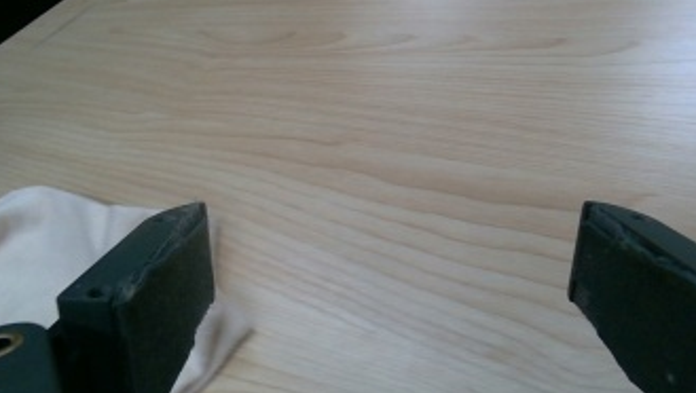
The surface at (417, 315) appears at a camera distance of 6.3 inches.
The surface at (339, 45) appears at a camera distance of 11.7 inches.
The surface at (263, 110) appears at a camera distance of 10.7 inches.
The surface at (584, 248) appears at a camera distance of 3.5 inches.
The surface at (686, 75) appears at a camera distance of 7.8 inches.
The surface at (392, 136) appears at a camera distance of 8.8 inches.
